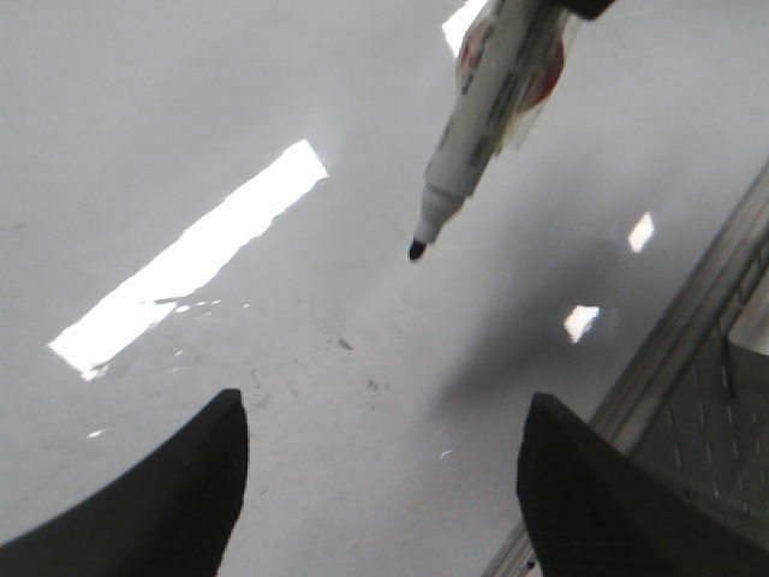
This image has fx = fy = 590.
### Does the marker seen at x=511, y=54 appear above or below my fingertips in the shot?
The marker seen at x=511, y=54 appears above the fingertips in the shot.

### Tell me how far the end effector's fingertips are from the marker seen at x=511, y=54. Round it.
I'd put it at 10 cm.

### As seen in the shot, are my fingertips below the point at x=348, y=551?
No.

